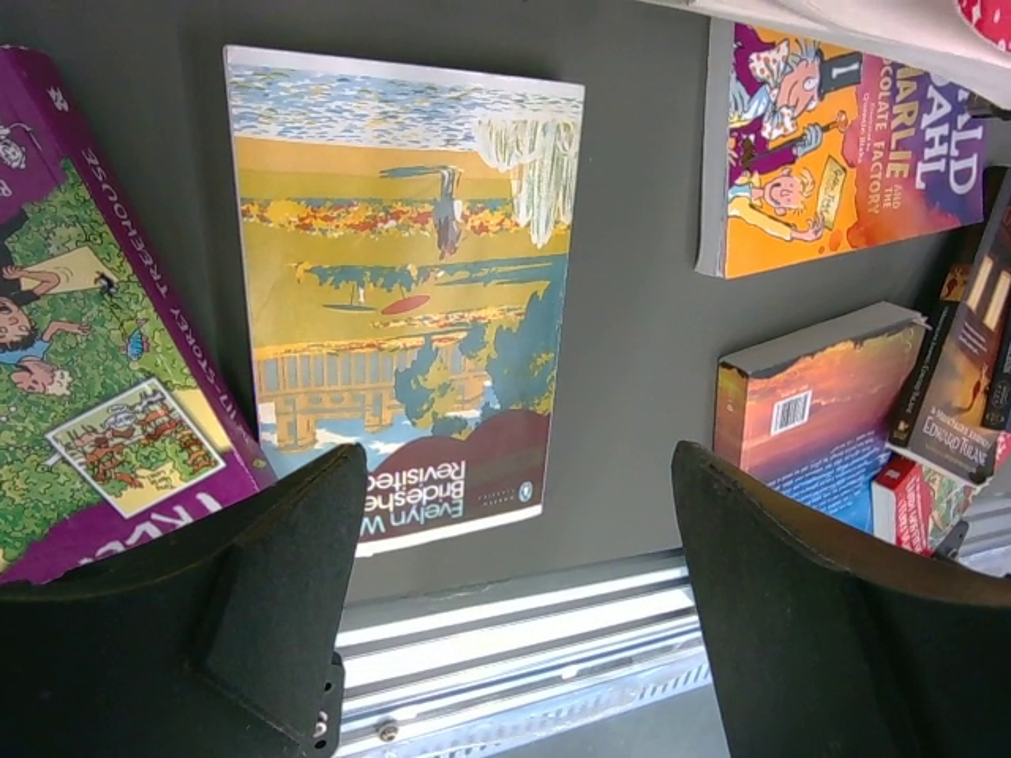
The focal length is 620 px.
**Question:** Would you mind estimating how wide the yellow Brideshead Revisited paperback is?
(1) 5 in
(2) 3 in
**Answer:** (1) 5 in

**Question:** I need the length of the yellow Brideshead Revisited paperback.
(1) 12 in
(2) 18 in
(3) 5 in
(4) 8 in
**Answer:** (4) 8 in

